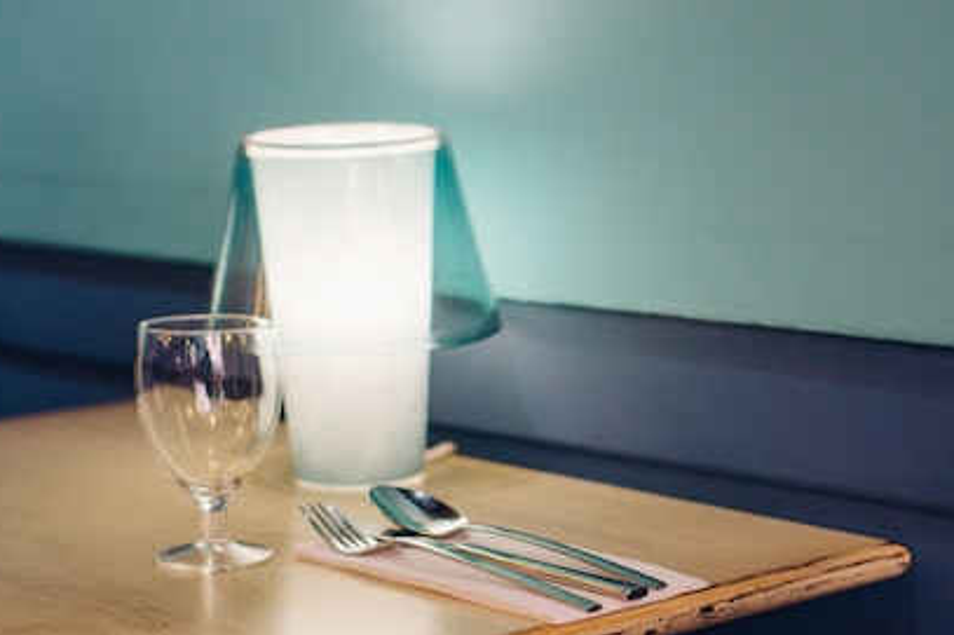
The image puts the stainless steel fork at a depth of 1.41 m.
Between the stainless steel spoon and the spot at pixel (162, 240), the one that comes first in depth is the stainless steel spoon.
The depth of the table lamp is 1.57 m.
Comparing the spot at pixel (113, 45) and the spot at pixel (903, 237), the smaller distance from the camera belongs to the spot at pixel (903, 237).
